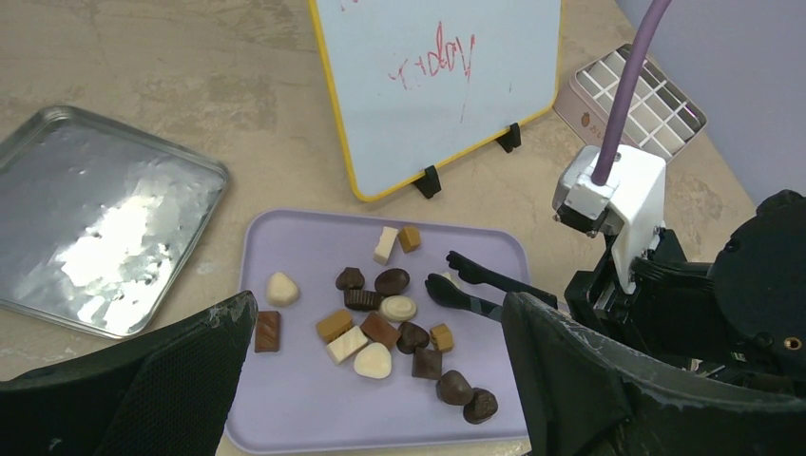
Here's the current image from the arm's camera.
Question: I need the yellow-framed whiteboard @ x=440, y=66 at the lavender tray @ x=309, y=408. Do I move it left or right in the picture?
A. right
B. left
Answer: B.

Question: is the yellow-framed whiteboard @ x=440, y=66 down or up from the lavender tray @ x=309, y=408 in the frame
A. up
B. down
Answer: A.

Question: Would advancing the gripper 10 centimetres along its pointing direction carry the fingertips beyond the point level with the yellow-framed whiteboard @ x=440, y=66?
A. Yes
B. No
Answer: B.

